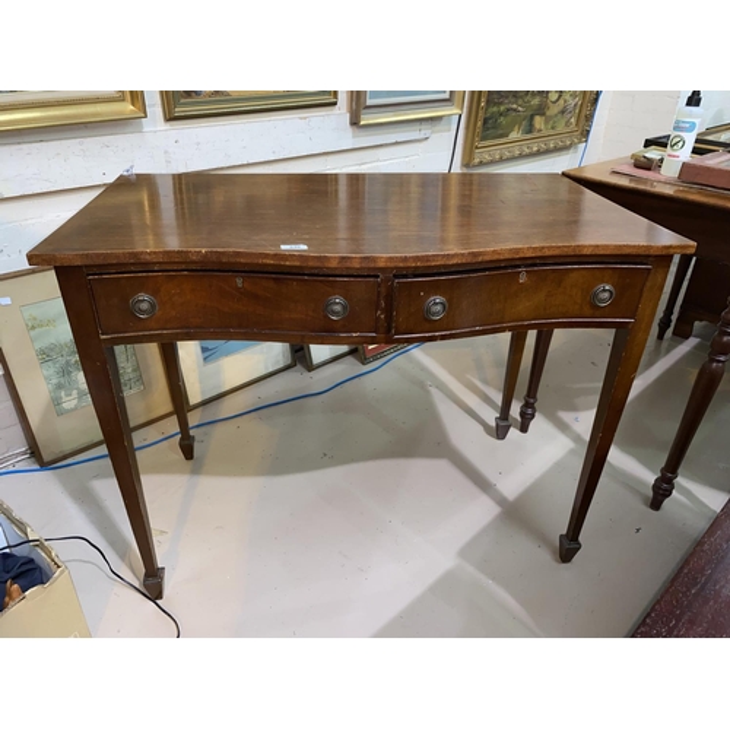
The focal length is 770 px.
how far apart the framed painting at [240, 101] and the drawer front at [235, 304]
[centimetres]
About 78.3 cm apart.
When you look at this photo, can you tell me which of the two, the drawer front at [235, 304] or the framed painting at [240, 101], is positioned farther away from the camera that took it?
Farther: the framed painting
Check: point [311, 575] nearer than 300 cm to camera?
Yes.
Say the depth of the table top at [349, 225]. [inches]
51.1 in.
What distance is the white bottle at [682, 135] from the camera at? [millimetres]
1676 mm or so.
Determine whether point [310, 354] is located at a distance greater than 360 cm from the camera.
No.
